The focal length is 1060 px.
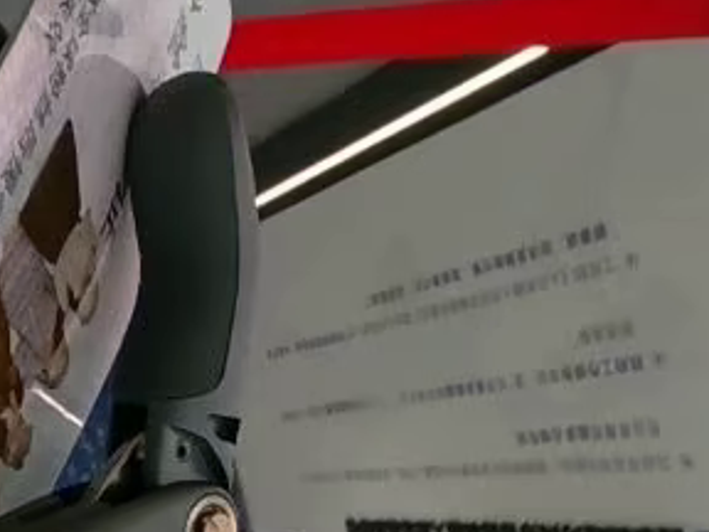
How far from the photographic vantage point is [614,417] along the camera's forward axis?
354.7cm

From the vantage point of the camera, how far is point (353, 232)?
4454mm

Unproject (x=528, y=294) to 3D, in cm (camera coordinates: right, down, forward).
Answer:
(55.6, 9.9, 375.8)

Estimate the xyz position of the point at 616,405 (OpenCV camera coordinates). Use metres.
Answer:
(0.788, 0.437, 3.530)

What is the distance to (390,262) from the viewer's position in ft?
14.15

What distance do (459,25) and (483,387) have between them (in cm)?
334.6

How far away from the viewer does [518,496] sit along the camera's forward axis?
12.838ft

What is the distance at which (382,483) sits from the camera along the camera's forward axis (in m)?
4.53

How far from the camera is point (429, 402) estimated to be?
4.23 metres

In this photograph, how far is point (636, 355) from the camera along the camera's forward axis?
3449mm

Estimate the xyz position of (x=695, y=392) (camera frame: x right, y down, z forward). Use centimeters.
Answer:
(95.0, 36.9, 330.5)

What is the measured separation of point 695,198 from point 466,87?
0.92 metres

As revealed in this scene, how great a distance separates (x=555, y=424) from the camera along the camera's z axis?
3.73 metres

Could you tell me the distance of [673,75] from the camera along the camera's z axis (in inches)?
126.46
